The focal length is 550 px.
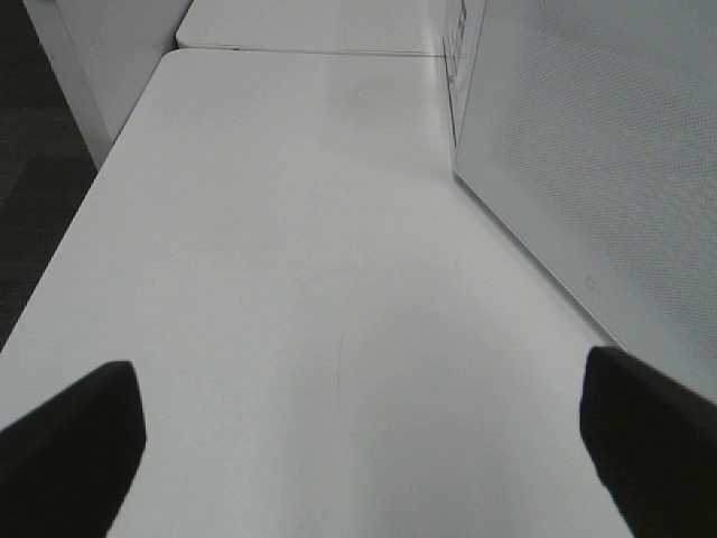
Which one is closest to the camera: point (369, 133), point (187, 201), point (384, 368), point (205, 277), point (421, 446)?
point (421, 446)

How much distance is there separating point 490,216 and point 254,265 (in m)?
0.215

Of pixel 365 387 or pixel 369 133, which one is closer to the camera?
pixel 365 387

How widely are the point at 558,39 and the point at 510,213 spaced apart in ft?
0.513

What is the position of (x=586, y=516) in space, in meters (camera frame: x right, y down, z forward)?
(0.136, 0.161, 0.330)

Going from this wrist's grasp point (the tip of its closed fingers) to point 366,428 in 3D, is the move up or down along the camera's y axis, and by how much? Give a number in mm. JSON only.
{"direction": "down", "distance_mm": 90}

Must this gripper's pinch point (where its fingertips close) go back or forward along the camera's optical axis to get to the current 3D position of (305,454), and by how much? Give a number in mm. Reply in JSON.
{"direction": "forward", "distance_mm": 234}

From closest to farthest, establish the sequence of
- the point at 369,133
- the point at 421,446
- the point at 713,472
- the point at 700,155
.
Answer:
the point at 713,472
the point at 700,155
the point at 421,446
the point at 369,133

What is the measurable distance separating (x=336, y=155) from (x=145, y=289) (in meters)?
0.229

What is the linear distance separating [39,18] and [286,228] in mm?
276

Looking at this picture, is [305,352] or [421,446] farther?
[305,352]

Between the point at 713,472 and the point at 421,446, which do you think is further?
the point at 421,446

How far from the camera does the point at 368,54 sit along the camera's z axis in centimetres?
69.6

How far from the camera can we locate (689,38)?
280 millimetres

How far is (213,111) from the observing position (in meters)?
0.614

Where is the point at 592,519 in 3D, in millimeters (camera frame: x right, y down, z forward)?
(139, 162, 329)

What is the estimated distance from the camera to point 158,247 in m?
0.476

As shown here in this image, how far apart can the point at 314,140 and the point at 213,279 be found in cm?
20.0

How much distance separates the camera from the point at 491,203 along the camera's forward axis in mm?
498

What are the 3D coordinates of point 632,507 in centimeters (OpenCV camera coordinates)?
(5.1, 4.9, 10.3)

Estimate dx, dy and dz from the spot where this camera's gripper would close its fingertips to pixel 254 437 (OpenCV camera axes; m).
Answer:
(-0.066, 0.094, 0.242)

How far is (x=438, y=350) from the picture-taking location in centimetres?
40.7

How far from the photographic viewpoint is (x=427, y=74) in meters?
0.665

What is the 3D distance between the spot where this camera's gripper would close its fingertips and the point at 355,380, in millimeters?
277

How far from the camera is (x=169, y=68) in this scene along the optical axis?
672 mm

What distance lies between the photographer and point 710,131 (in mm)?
286

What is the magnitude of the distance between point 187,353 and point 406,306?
0.168 meters
